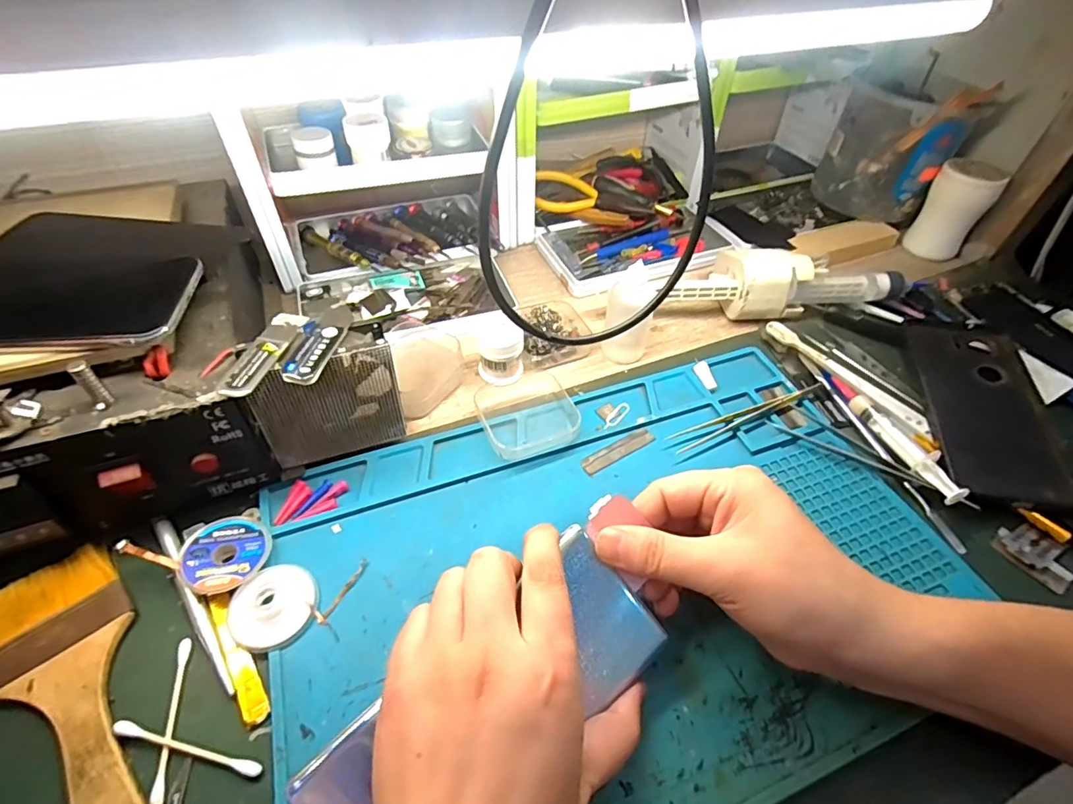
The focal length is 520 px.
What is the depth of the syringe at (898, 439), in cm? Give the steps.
Opposite edges: (830, 377), (960, 502)
True size parallel to the image plane: about 12.5 cm
Apparent size = sqrt((960 - 830)^2 + (502 - 377)^2) = 180 px
Depth = focal length * true size / apparent size = 520 * 12.5 / 180 = 36.1 cm
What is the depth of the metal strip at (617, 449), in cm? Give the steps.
Opposite edges: (583, 470), (650, 432)
True size parallel to the image plane: about 5.2 cm
Apparent size = sqrt((650 - 583)^2 + (470 - 432)^2) = 77 px
Depth = focal length * true size / apparent size = 520 * 5.2 / 77 = 35.1 cm
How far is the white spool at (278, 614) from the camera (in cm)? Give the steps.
Opposite edges: (228, 606), (316, 606)
True size parallel to the image plane: about 4.6 cm
Apparent size = 316 - 228 = 88 px
Depth = focal length * true size / apparent size = 520 * 4.6 / 88 = 27.2 cm
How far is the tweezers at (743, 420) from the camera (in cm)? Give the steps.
Opposite edges: (678, 450), (820, 388)
True size parallel to the image plane: about 11.2 cm
Apparent size = sqrt((820 - 678)^2 + (450 - 388)^2) = 155 px
Depth = focal length * true size / apparent size = 520 * 11.2 / 155 = 37.6 cm
